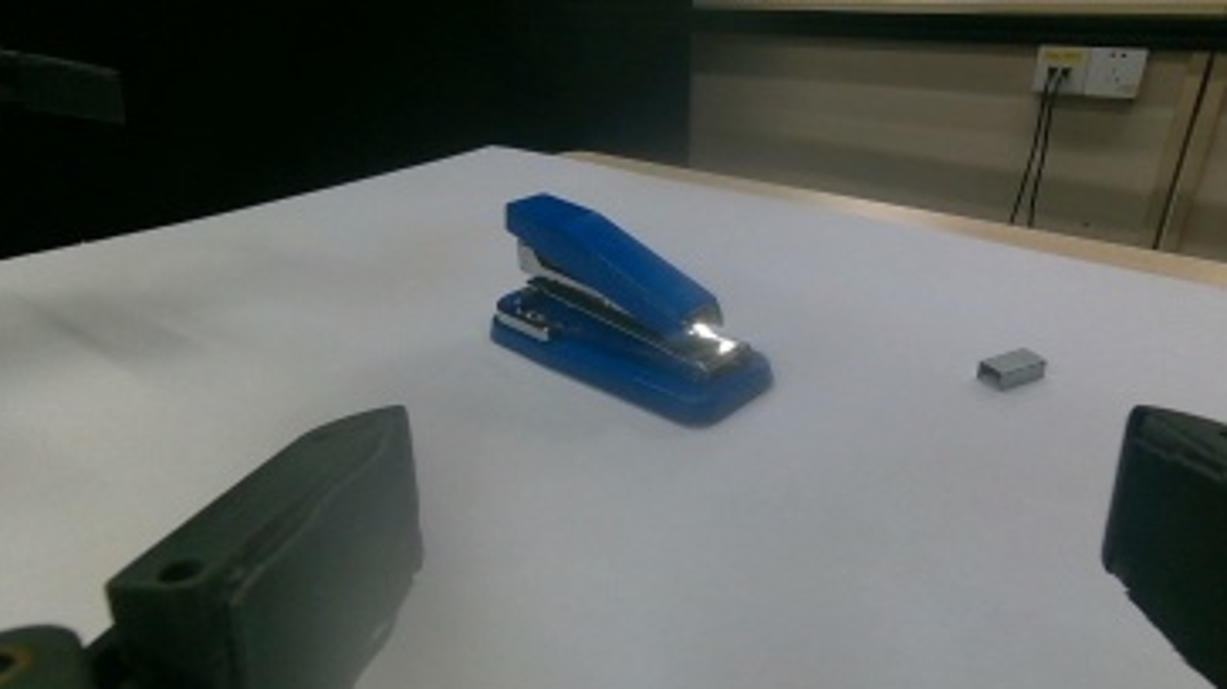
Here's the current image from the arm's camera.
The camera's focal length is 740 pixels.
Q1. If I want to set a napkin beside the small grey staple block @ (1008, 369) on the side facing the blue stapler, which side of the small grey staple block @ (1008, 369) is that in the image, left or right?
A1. left

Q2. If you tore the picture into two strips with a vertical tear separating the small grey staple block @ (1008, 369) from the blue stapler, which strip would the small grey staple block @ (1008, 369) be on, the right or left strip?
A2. right

